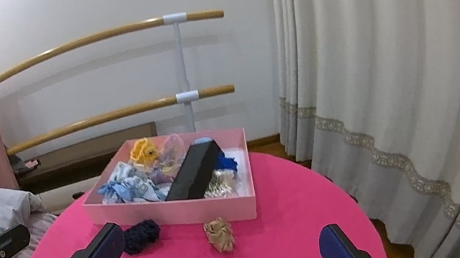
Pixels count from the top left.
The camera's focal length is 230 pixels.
If the beige scrunchie seen at 220,235 were shoved straight away from the dark navy knitted scrunchie seen at 142,236, which way would it slide in the camera's view, right or left?

Right

To move the dark navy knitted scrunchie seen at 142,236 off the picture by the shortest route, should it be slid right or left?

Left

